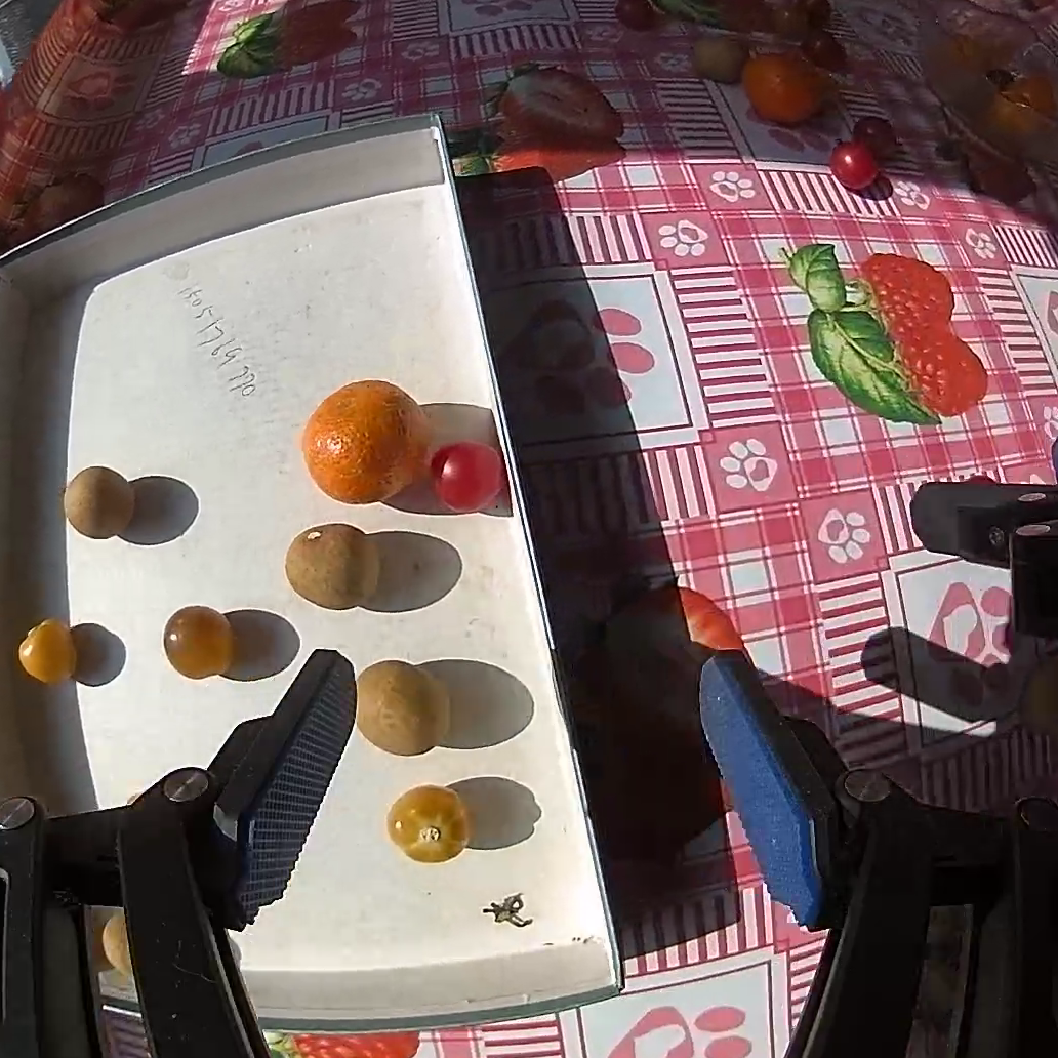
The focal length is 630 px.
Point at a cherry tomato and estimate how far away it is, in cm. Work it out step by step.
Position in the image: (468, 475)
Edges: (431, 483), (504, 470)
Span in the image = √((504 - 431)² + (483 - 470)²) = 74 px
True span ≈ 2.1 cm
Depth = focal length · true span / span in the image = 630 · 2.1 / 74 = 17.9 cm
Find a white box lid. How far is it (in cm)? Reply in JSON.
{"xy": [9, 278], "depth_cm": 19.8}
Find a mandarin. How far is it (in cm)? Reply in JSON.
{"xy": [365, 442], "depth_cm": 16.7}
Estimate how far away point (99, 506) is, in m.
0.173
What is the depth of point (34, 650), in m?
0.161
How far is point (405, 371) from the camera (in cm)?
20.8
